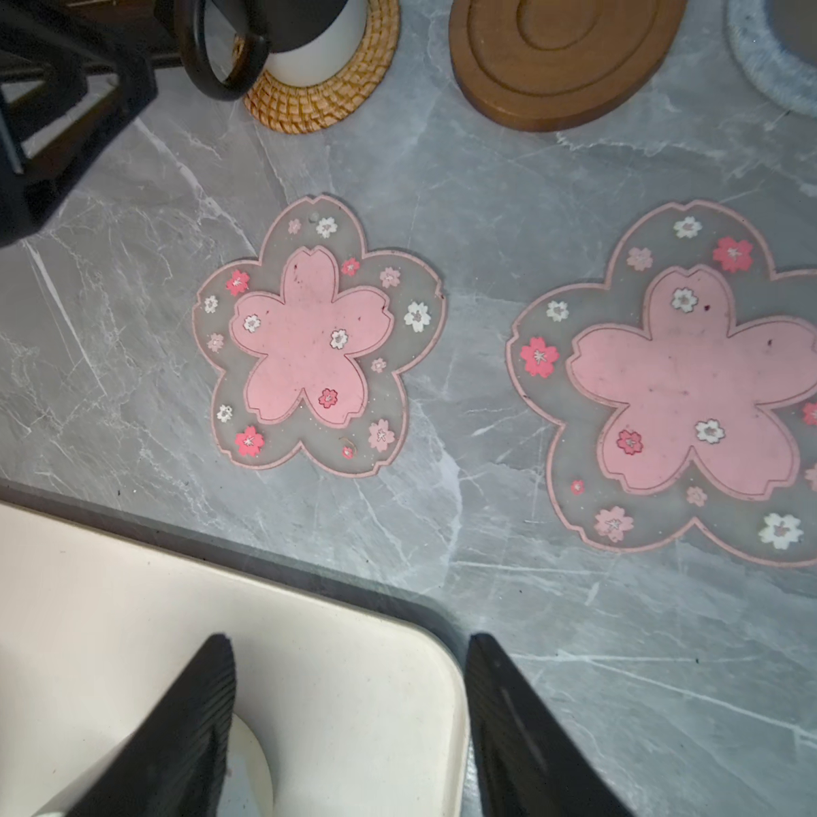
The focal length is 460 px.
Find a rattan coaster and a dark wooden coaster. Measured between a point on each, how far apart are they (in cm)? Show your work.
Rattan coaster: pixel (289, 109), depth ≈ 27.7 cm
Dark wooden coaster: pixel (552, 60), depth ≈ 23.0 cm
Offset across the image ≈ 13.8 cm
Depth offset = 27.7 − 23.0 = 4.7 cm
Total distance = √(offset across the image² + depth offset²) = √(13.8² + 4.7²) = 14.6 cm
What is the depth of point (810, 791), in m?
0.186
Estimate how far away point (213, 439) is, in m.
0.281
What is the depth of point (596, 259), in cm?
22.5
